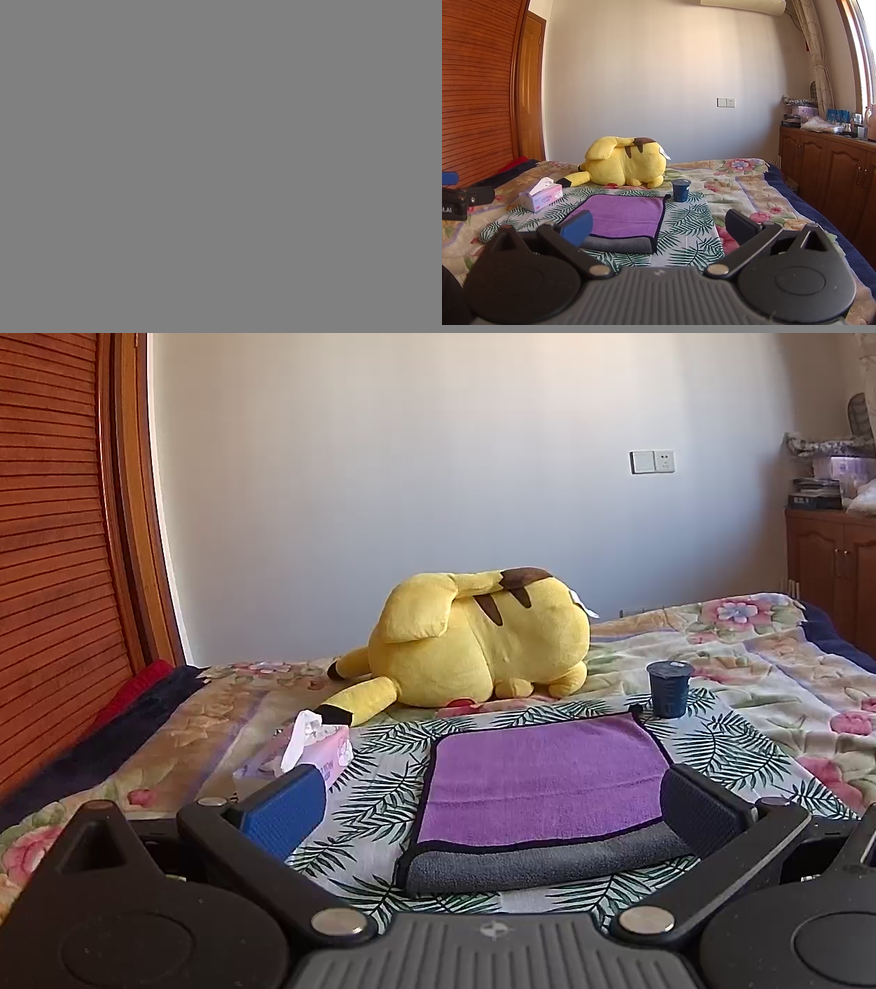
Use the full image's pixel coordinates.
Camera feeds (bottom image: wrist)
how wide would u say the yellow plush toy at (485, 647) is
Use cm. approx. 22.0 cm
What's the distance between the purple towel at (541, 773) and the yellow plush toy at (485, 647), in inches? approx. 12.6 in
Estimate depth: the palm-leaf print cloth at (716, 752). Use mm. approx. 575 mm
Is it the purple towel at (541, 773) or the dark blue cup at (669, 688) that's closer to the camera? the purple towel
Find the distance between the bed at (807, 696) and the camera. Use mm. approx. 719 mm
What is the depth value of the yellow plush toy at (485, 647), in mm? approx. 852 mm
